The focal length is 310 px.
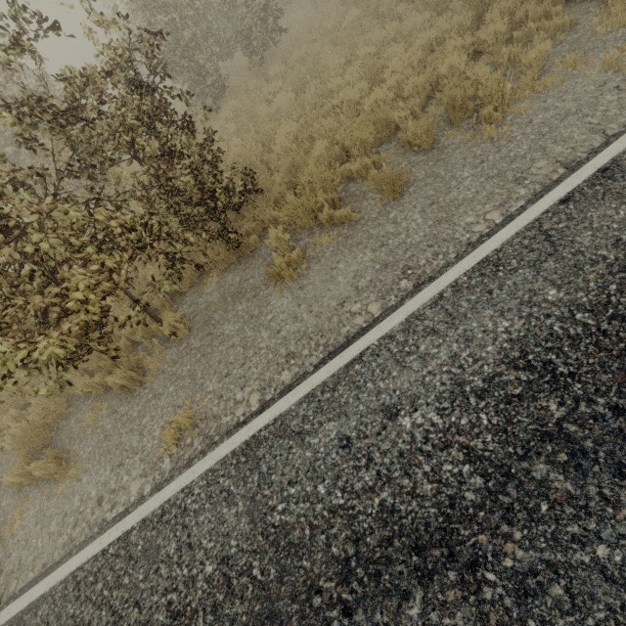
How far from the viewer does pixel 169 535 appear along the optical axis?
3.43 m

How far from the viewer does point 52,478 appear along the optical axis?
4969mm

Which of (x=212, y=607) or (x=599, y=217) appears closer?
(x=212, y=607)

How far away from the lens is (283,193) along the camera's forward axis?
644 cm

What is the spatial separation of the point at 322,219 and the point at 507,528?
446 centimetres

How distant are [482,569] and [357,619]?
1.01m

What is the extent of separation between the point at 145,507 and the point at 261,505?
169cm

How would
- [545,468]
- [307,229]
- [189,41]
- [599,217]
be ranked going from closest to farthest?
[545,468]
[599,217]
[307,229]
[189,41]

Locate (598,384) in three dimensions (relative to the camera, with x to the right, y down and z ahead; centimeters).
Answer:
(230, 58, 253)

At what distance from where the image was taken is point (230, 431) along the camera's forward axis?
13.0 feet

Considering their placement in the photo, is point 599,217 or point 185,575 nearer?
point 185,575

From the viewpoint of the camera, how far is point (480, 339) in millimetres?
3143

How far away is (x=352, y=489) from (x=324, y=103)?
8901 millimetres

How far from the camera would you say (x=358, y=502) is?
9.20 ft

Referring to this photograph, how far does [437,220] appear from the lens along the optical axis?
177 inches

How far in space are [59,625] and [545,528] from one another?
16.1 feet

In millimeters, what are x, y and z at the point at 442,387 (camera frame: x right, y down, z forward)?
(1260, 727, 3043)

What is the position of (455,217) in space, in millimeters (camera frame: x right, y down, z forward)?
(2002, -1341, 4402)

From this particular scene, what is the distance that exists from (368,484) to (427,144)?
17.7 ft

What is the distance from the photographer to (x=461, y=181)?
473 cm

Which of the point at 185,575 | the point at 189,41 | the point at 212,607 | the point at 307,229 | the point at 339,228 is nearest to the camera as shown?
the point at 212,607

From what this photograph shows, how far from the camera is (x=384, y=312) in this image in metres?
3.96

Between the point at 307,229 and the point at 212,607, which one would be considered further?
the point at 307,229
